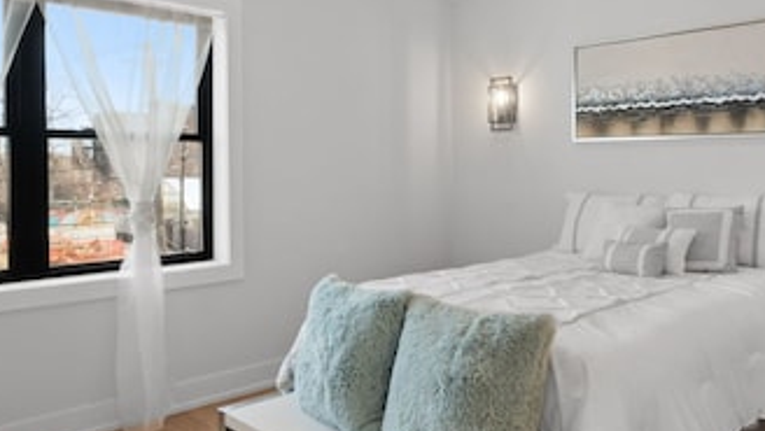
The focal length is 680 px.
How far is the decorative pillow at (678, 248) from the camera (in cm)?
324.6
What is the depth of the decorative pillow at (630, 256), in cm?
324.1
